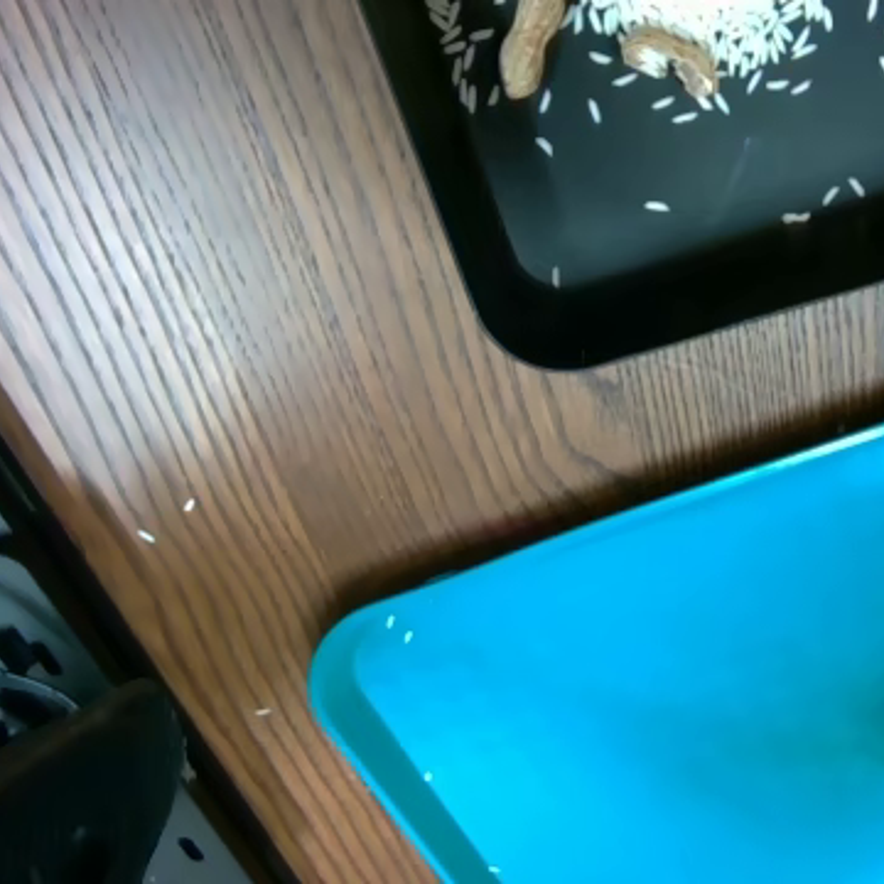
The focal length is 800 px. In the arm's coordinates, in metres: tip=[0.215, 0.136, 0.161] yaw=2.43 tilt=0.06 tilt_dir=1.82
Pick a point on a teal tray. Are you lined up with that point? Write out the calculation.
Teal tray: pixel (637, 708)
Where the gripper would land: (533, 303)
Error right in the picture ≈ 0.042 m
Error up in the picture ≈ -0.177 m
Picture right, in the arm's axes = (cos(yaw), sin(yaw)) = (cos(2.43), sin(2.43)) = (-0.757, 0.653)
Picture up, in the arm's axes = (-sin(yaw), cos(yaw)) = (-0.653, -0.757)
Move = error right * picture right + error up * picture up = 0.042 * (-0.757, 0.653) + (-0.177) * (-0.653, -0.757) = (0.084, 0.161) m
New position = tip + move = (0.215, 0.136) + (0.084, 0.161) = (0.299, 0.297) m
Length of the move = sqrt(0.084^2 + 0.161^2) = 0.182 m
Lined up (within 0.02 m)? 0.182 >= 0.02, so no
